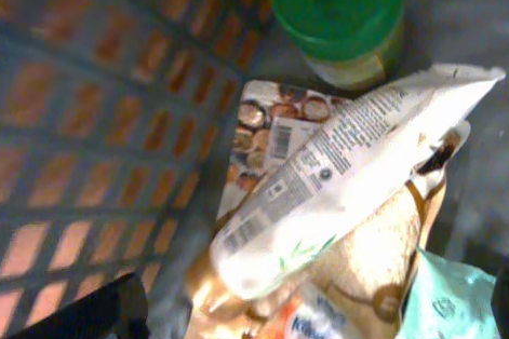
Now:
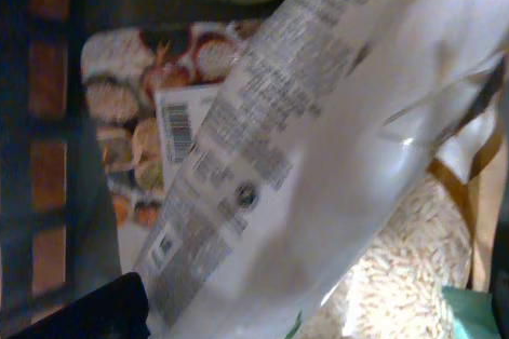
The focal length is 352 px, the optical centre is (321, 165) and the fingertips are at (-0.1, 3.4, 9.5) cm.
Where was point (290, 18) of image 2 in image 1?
[365, 105]
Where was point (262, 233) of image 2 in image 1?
[329, 191]
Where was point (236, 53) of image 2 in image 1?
[328, 110]
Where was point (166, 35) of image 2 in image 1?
[293, 91]
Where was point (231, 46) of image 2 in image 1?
[326, 106]
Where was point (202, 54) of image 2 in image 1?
[308, 105]
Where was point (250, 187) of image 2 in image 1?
[327, 171]
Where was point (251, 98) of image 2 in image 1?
[338, 133]
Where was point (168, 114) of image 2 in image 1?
[278, 130]
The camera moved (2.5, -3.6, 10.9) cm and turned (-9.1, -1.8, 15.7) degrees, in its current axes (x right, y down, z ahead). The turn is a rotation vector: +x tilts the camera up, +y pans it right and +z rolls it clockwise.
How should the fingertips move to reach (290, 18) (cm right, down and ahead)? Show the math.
Same point in image 1: (365, 105)
Lens distortion: small
Corrected for the turn = (365, 105) rotated by (9.1, 1.8, -15.7) degrees = (352, 34)
Disparity in x = 352 − 290 = 62 px
Pixels from centre = 352 − 321 = 31 px
Depth = (focal length × move right − pixels from centre × move ahead) ÷ disparity = (352 × 2.5 − 31 × 10.9) ÷ 62 = (880 − 337.9) ÷ 62 = 542.1 ÷ 62 = 8.7 cm
Right of the camera = (x − centre x) × depth ÷ focal length = (290 − 321) × 8.7 ÷ 352 = -0.8 cm
Down from the camera = (y − centre y) × depth ÷ focal length = (18 − 165) × 8.7 ÷ 352 = -3.6 cm
From the fingertips = (right, down, depth) − fingertips = (-0.8, -3.6, 8.7) − (-0.1, 3.4, 9.5) = (-0.7, -7.0, -0.8) cm
Is that point where the fingertips would close? no
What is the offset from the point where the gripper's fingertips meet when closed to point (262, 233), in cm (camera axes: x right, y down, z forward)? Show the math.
Same point in image 1: (329, 191)
Lens distortion: small
Corrected for the turn = (329, 191) rotated by (9.1, 1.8, -15.7) degrees = (339, 131)
Disparity in y = 131 − 233 = -102 px
Pixels from centre = 131 − 165 = -34 px
Depth = (focal length × move down − pixels from centre × move ahead) ÷ disparity = (352 × (-3.6) − (-34) × 10.9) ÷ (-102) = (-1267.2 − (-370.6)) ÷ (-102) = -896.6 ÷ (-102) = 8.8 cm
Right of the camera = (x − centre x) × depth ÷ focal length = (262 − 321) × 8.8 ÷ 352 = -1.5 cm
Down from the camera = (y − centre y) × depth ÷ focal length = (233 − 165) × 8.8 ÷ 352 = 1.7 cm
From the fingertips = (right, down, depth) − fingertips = (-1.5, 1.7, 8.8) − (-0.1, 3.4, 9.5) = (-1.4, -1.7, -0.7) cm
Is that point where the fingertips would close? maybe
